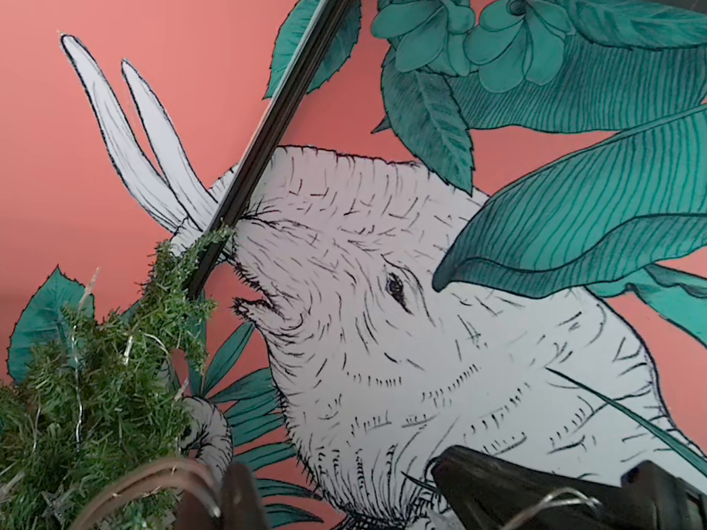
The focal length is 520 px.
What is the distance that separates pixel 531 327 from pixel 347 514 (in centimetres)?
36.6

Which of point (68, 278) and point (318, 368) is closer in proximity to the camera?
point (68, 278)

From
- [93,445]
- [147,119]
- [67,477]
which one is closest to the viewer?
[93,445]

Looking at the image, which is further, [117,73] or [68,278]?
[68,278]

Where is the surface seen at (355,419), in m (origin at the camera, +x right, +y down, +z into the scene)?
(-0.008, 0.215, 0.845)

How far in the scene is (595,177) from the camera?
755 millimetres

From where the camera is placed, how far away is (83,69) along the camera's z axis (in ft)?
1.815

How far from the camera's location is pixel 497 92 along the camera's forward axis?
79.9cm

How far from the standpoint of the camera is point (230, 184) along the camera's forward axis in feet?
3.003

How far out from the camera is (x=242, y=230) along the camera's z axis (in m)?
0.934

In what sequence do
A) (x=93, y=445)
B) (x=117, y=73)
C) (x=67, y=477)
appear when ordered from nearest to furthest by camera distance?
(x=93, y=445) → (x=67, y=477) → (x=117, y=73)

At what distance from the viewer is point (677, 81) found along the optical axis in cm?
73.1

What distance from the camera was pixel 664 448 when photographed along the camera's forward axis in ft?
2.379

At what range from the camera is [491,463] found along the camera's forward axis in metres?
0.268

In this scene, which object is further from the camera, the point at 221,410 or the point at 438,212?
the point at 221,410

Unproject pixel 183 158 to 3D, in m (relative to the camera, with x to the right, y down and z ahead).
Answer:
(-0.272, -0.159, 0.784)

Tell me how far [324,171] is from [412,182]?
14.8 cm

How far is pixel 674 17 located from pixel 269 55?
20.94 inches

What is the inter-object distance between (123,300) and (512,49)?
70.0 cm

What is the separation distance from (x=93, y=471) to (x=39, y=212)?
342mm

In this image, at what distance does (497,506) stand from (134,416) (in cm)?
34.2

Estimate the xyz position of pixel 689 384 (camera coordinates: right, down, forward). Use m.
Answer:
(0.358, 0.117, 0.720)

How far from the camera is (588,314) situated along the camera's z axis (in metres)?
0.753
